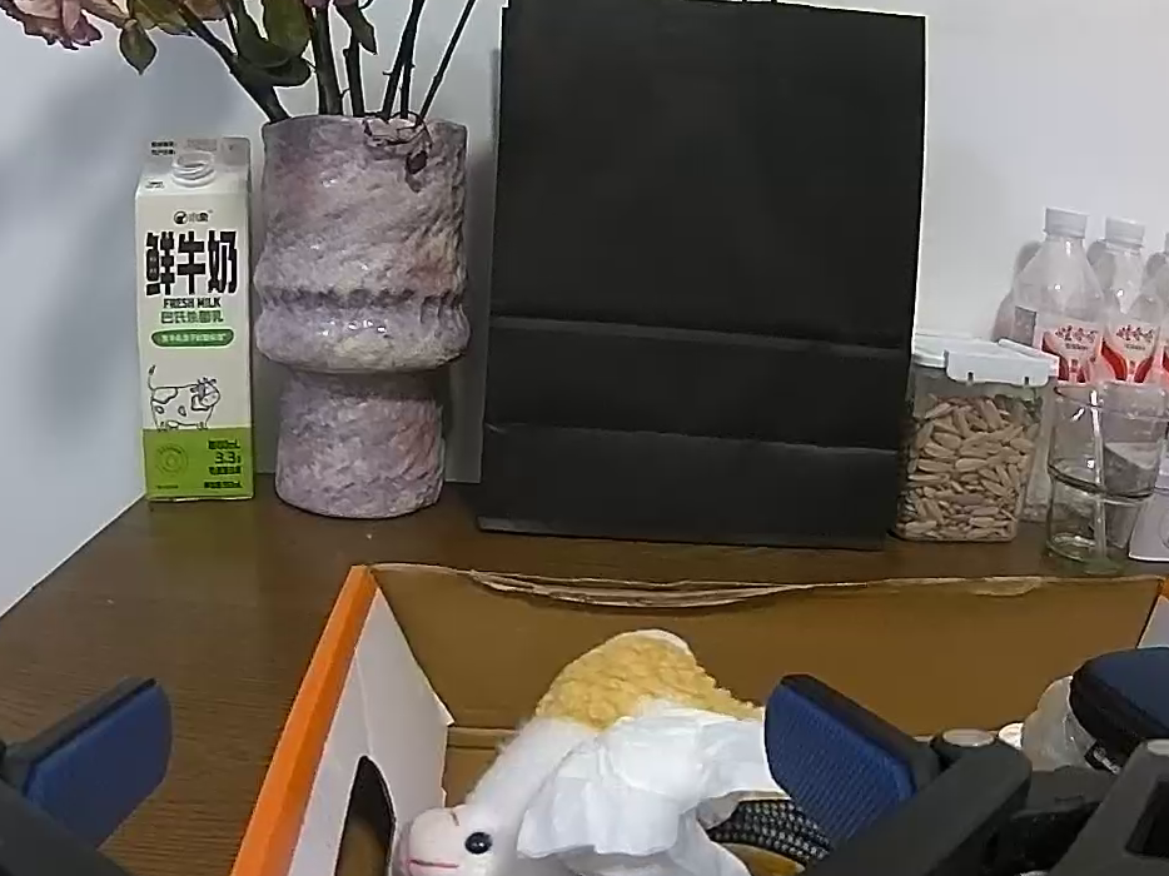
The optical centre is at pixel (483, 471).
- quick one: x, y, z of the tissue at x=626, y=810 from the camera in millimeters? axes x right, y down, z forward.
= [32, 73, 182]
